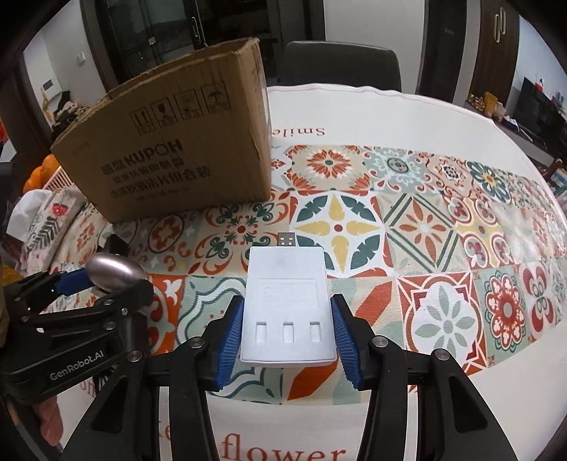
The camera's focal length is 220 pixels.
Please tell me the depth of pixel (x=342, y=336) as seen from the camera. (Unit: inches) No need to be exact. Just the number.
3

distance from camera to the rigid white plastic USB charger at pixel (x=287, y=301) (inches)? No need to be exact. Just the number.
5

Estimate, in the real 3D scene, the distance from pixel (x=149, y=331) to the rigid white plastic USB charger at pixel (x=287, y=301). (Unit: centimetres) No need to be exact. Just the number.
14

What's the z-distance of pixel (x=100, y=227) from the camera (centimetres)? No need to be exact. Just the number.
24

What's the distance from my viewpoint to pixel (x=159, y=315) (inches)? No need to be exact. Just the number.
7

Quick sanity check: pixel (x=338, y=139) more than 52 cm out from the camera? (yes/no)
no

